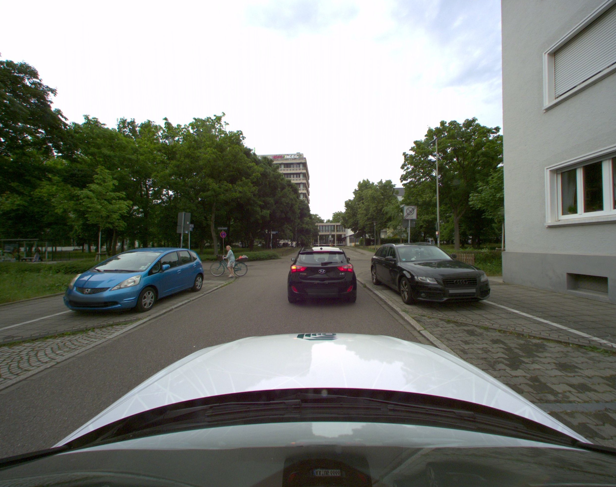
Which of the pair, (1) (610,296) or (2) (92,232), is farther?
(2) (92,232)

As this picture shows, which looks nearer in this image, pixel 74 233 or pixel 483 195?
pixel 483 195

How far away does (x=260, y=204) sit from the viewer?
28.2m

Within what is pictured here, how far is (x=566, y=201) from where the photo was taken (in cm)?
631

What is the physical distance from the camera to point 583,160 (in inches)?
219

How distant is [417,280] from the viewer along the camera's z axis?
17.4 ft

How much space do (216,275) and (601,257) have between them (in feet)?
44.1

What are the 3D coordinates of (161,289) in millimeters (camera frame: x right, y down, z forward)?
(-3906, 1196, 6503)

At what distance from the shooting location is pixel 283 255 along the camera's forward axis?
29.3 metres

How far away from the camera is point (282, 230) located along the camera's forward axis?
47.0 metres

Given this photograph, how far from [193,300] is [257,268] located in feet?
28.5

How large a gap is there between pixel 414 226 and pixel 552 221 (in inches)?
1453

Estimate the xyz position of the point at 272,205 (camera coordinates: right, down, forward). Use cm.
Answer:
(-418, -442, 2851)

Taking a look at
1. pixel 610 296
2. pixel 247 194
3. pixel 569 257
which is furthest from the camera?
pixel 247 194

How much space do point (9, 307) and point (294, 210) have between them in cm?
2507

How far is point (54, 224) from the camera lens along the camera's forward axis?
1340 inches

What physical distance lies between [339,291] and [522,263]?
5.84m

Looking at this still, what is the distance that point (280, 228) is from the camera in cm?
4607

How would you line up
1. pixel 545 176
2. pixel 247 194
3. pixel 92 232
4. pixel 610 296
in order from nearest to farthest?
pixel 610 296
pixel 545 176
pixel 247 194
pixel 92 232

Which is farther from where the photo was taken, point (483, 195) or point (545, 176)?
point (483, 195)

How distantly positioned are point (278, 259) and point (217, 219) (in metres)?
10.7

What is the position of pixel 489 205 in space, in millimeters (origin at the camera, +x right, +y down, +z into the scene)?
(11183, -2328, 14565)

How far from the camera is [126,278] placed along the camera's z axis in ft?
18.7
